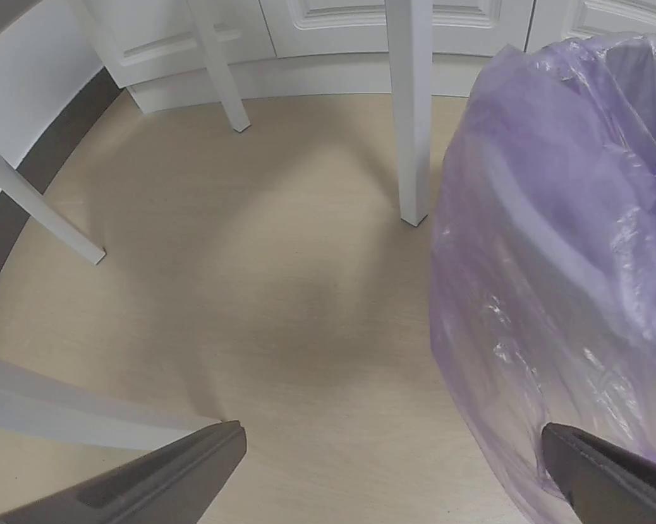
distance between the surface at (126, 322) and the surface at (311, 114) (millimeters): 433
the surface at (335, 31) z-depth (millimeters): 446
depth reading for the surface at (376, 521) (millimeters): 240
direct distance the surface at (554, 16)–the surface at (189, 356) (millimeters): 650
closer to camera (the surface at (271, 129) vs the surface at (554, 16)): surface at (554, 16)
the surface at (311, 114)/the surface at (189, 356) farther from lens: surface at (311, 114)
